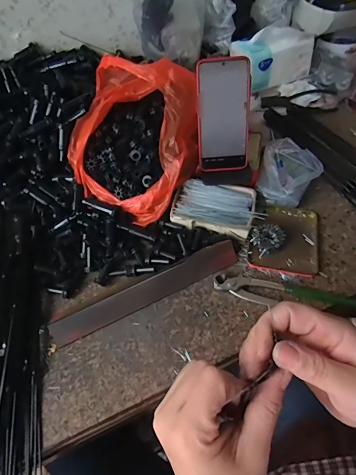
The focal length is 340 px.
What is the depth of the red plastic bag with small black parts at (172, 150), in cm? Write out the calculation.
Endpoints: (135, 63), (135, 224)
True span ~ 26.1 cm
Apparent span = 224 - 63 = 161 px
Depth = focal length * true span / apparent span = 340 * 26.1 / 161 = 55.1 cm
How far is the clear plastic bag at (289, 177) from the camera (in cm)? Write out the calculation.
Endpoints: (307, 149), (267, 203)
True span ~ 11.2 cm
Apparent span = sqrt((307 - 267)**2 + (203 - 149)**2) = 67 px
Depth = focal length * true span / apparent span = 340 * 11.2 / 67 = 56.8 cm
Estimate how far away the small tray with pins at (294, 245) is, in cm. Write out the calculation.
Endpoints: (282, 207), (282, 273)
True span ~ 10.4 cm
Apparent span = 273 - 207 = 66 px
Depth = focal length * true span / apparent span = 340 * 10.4 / 66 = 53.6 cm
